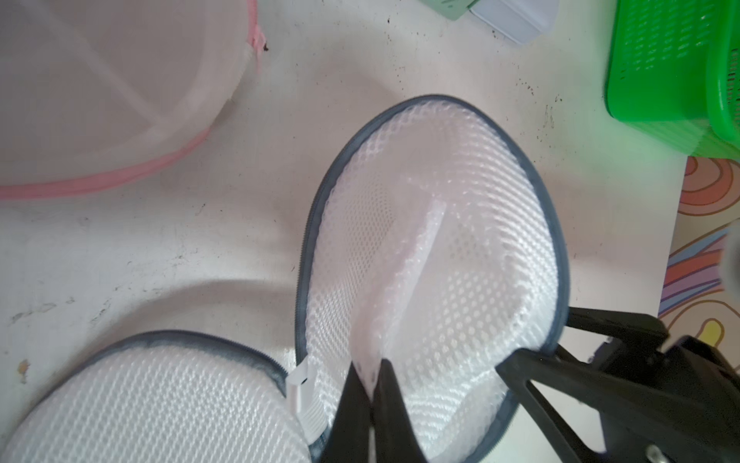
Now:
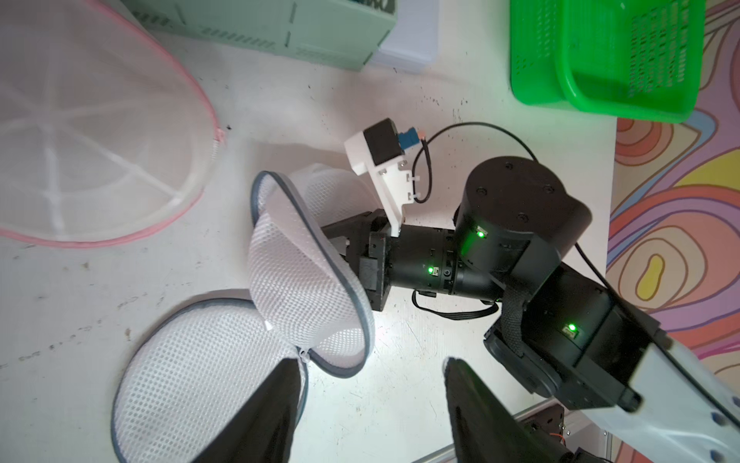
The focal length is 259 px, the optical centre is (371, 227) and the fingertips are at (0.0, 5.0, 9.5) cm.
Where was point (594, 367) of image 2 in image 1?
out of view
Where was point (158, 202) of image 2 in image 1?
[119, 130]
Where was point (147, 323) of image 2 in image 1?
[67, 352]
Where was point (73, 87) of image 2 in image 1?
out of view
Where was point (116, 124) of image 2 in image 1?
out of view
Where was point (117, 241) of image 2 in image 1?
[24, 192]
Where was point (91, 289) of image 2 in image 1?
out of view
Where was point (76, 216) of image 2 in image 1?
out of view
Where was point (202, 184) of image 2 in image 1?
[212, 116]
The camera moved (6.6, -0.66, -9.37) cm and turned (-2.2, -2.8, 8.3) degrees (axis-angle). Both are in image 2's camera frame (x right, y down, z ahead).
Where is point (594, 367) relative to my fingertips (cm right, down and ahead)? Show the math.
In image 1: out of view, so can't triangulate
Depth ~ 16.4 cm
Right of the camera ~ 14.2 cm
Down from the camera ~ 8.3 cm
From the fingertips = (right, down, depth) - fingertips = (14.2, 8.3, 16.4) - (0.0, 5.0, 9.5) = (14.2, 3.3, 6.9) cm
Between the fingers? no
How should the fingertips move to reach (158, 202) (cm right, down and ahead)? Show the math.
In image 1: (119, 130)
Lens distortion: small
Without the rotation = (119, 130) rotated by (2.2, 2.8, -8.3) degrees = (128, 159)
Disparity in y = 159 - 202 = -43 px
Pixels from centre = 159 - 227 = -68 px
Depth = (focal length * move down - pixels from centre * move ahead) / disparity = (259 * (-0.66) - (-68) * (-9.37)) / (-43) = (-170.94 - 637.16) / (-43) = -808.1 / (-43) = 18.8 cm
Right of the camera = (x - centre x) * depth / focal length = (158 - 371) * 18.8 / 259 = -15.5 cm
Down from the camera = (y - centre y) * depth / focal length = (202 - 227) * 18.8 / 259 = -1.8 cm
From the fingertips = (right, down, depth) - fingertips = (-15.5, -1.8, 18.8) - (0.0, 5.0, 9.5) = (-15.5, -6.8, 9.3) cm
Between the fingers? no
